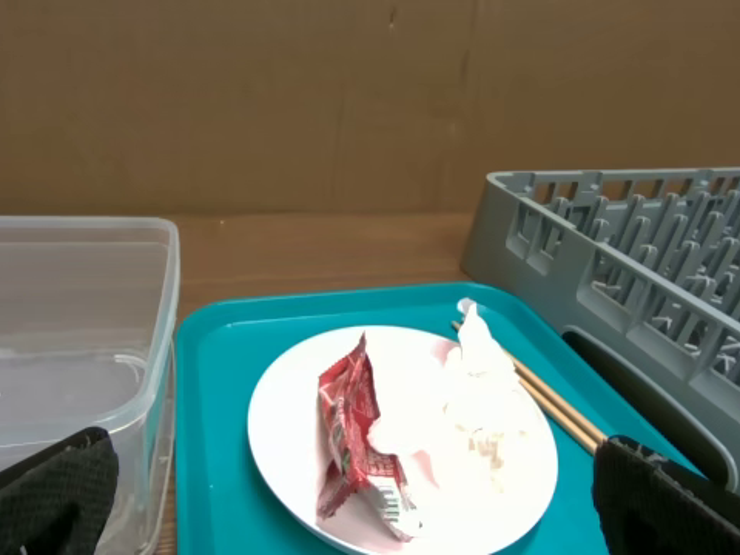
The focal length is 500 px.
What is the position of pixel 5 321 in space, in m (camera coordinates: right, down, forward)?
(-0.246, 0.030, 0.329)

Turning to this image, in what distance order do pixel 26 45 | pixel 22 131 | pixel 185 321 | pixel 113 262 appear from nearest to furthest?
pixel 113 262 < pixel 185 321 < pixel 26 45 < pixel 22 131

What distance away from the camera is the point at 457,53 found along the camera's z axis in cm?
57.7

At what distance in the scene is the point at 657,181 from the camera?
2.017 feet

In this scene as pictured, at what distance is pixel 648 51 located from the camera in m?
0.65

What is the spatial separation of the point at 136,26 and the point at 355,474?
467 mm

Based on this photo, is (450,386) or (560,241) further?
(560,241)

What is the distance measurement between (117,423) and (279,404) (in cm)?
14.3

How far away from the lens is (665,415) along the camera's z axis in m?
0.34

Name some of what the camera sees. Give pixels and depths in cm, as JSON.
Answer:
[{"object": "plate", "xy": [289, 420], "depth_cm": 31.2}]

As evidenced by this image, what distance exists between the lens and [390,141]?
24.01 inches

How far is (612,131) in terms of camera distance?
69.3 centimetres

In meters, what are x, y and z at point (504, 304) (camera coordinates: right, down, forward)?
(0.123, 0.025, 0.462)

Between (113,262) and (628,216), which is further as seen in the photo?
(628,216)

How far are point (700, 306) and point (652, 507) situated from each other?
0.29 metres

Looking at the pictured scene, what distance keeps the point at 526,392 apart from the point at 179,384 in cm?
23.1

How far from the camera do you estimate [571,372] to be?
391mm

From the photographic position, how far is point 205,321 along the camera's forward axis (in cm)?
39.1
